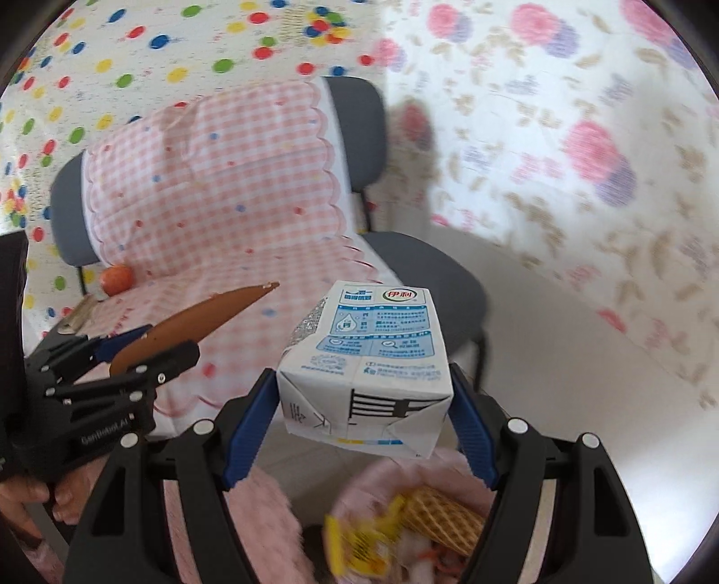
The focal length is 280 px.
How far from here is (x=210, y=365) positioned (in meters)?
0.251

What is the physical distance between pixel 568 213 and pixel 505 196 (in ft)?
0.490

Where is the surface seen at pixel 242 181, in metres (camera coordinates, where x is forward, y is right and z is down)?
(0.455, -0.218, -0.229)

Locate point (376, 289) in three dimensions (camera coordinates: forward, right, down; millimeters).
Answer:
(166, 11, -8)

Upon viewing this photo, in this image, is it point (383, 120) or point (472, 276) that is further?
point (383, 120)

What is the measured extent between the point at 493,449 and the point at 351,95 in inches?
23.90

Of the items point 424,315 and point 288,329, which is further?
point 288,329

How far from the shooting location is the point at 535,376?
54.0 centimetres

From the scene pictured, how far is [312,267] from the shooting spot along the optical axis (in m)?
0.427

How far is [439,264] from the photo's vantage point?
390mm

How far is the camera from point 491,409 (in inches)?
3.23

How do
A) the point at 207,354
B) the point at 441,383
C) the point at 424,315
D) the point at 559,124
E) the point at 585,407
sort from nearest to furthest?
the point at 441,383 < the point at 424,315 < the point at 207,354 < the point at 559,124 < the point at 585,407

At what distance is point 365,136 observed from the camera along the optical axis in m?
0.481

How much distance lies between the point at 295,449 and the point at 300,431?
0.617 meters

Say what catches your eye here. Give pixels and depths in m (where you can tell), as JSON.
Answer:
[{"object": "chair", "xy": [423, 265], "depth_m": 0.392}, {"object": "pink fluffy bin", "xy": [404, 486], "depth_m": 0.374}, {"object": "milk carton", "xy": [366, 369], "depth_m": 0.105}, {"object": "yellow wrapper", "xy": [360, 544]}]

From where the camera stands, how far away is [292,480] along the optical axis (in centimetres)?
55.4

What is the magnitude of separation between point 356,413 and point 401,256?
1.139 ft

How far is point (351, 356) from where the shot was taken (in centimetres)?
11.2
